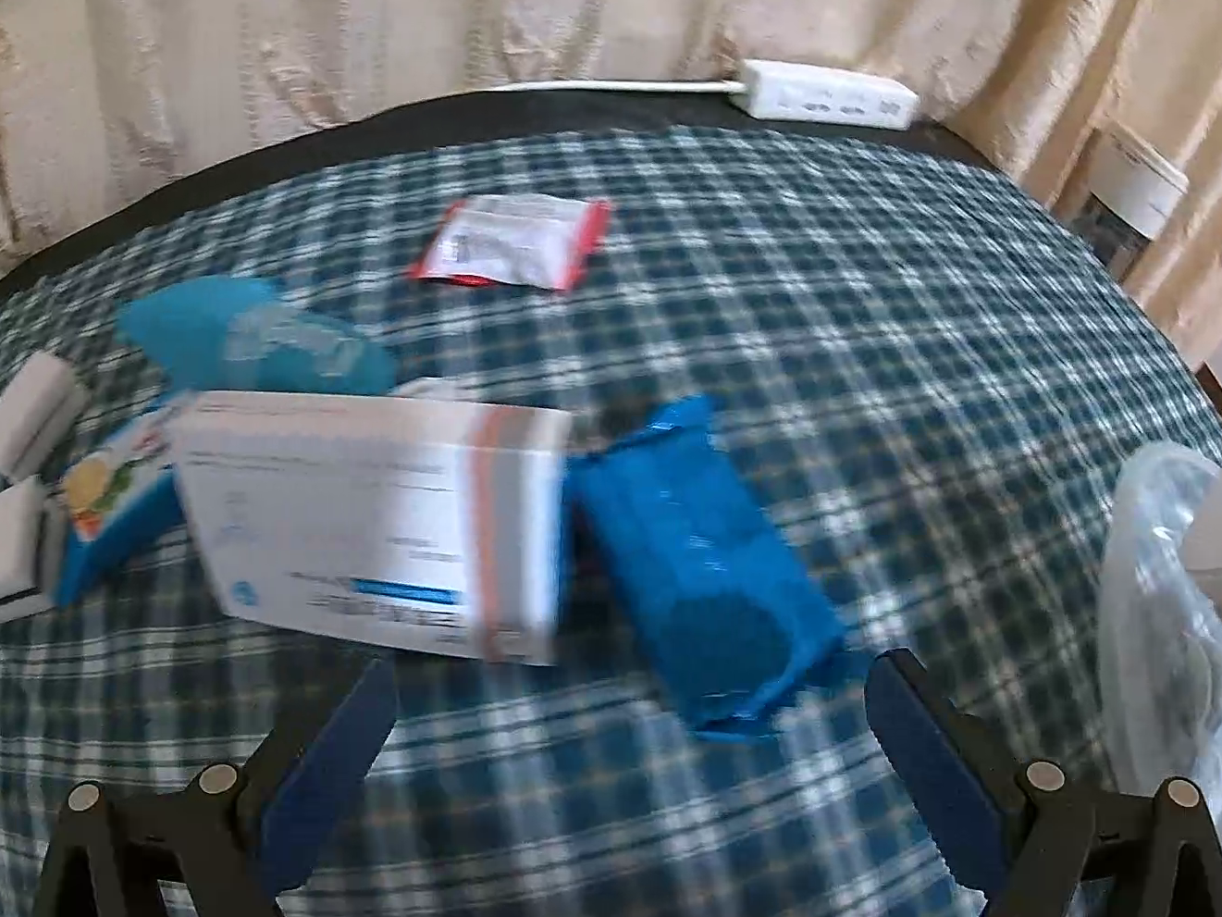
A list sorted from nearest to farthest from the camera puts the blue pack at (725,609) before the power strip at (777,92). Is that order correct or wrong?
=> Correct
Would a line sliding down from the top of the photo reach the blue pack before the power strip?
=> No
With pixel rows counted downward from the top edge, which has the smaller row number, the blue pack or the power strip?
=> The power strip
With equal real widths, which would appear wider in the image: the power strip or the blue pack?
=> The blue pack
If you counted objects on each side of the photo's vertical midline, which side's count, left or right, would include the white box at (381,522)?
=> Left
